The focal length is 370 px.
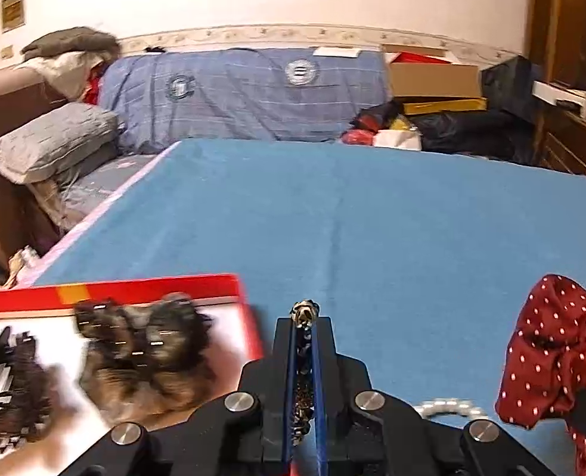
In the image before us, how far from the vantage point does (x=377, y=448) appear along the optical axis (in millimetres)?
69

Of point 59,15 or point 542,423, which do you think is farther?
point 59,15

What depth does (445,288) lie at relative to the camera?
1.048 ft

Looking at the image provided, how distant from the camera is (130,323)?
19.6cm

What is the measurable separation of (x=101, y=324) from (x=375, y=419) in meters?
0.175

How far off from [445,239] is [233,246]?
0.231 metres

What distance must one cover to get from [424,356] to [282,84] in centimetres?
150.1

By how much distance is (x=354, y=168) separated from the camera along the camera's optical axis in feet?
1.818

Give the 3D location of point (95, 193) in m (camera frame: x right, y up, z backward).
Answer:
(-0.786, 0.174, -1.299)

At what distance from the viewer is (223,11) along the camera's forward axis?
1.643 m

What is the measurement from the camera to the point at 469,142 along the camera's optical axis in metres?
1.196

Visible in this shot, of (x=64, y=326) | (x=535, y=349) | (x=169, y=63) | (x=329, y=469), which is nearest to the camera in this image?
(x=329, y=469)

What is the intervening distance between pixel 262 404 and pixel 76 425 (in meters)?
0.180

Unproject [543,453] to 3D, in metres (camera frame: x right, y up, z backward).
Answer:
(0.164, -0.144, -0.168)

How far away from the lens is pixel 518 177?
555 millimetres

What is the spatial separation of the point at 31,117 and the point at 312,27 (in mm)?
1465

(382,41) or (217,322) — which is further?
(382,41)

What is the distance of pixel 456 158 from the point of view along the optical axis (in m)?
0.612

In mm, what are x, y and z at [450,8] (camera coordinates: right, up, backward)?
(776, 1141, -1439)

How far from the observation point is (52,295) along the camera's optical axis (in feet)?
0.827

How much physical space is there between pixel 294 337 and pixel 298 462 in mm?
120

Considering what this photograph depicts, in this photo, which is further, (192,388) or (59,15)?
(59,15)

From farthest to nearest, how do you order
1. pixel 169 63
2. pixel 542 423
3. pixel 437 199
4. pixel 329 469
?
pixel 169 63 → pixel 437 199 → pixel 542 423 → pixel 329 469
